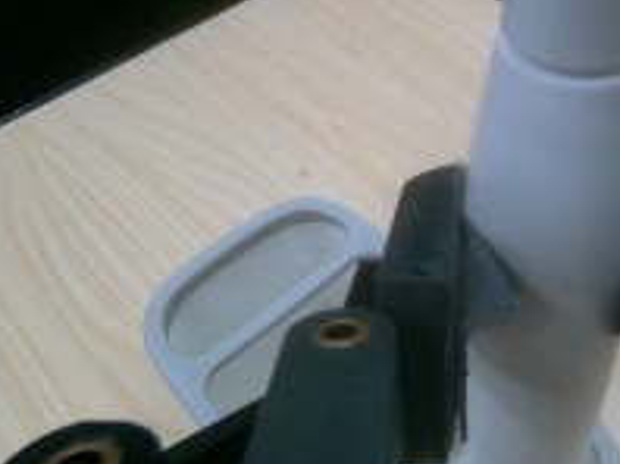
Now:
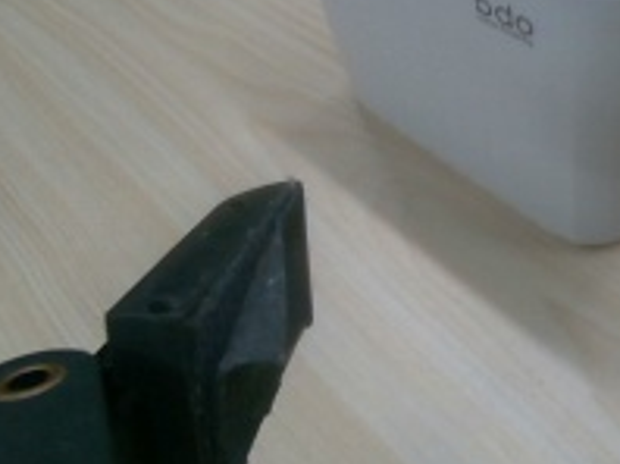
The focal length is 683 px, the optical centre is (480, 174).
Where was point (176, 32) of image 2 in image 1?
[91, 335]
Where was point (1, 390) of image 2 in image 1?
on the gripper
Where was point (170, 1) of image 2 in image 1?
[90, 287]
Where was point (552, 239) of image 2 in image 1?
out of view
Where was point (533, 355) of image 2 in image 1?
out of view
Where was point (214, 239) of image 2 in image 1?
on the gripper
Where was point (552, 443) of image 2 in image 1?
out of view
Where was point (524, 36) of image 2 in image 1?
out of view
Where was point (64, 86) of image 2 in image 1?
out of view
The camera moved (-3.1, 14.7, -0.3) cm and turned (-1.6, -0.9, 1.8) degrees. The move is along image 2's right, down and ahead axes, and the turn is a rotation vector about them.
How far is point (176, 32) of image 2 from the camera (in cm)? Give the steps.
Same point in image 1: (91, 335)
Lens distortion: small
Without the rotation = (91, 335) rotated by (1.6, 0.9, -1.8) degrees = (112, 325)
Parallax in y = 325 - 32 = 293 px
Pixels from centre = 325 - 174 = 151 px
Depth = (focal length × move down - pixels from centre × move ahead) / parallax = (683 × 14.7 - 151 × (-0.3)) / 293 = (10040.1 - (-45.3)) / 293 = 10085.4 / 293 = 34.4 cm
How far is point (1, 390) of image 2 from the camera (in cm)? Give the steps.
Same point in image 1: it moves with the camera, so can't triangulate
Depth ≈ 6.1 cm
